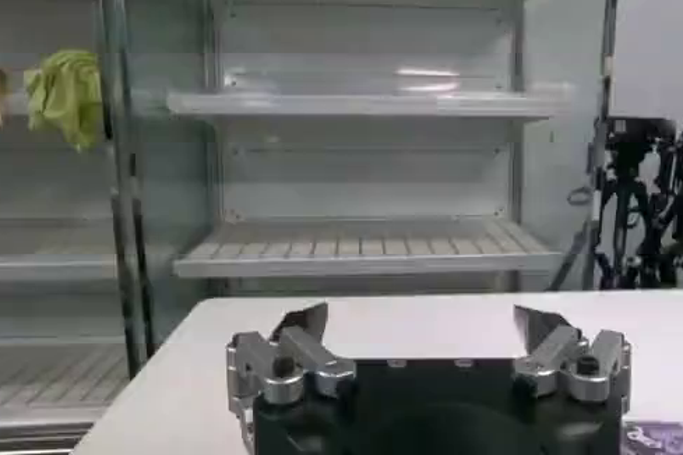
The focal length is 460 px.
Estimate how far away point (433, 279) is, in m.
1.424
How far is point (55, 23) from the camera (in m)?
1.259
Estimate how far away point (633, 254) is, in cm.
125.4
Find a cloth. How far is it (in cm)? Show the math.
Pixel: (64, 81)
Opposite edges: (59, 52), (69, 142)
Span in the image = √((69 − 59)² + (142 − 52)²) = 91 px
Actual span ≈ 18.4 cm
Depth = focal length × actual span ÷ span in the image = 460 × 18.4 ÷ 91 = 93.0 cm
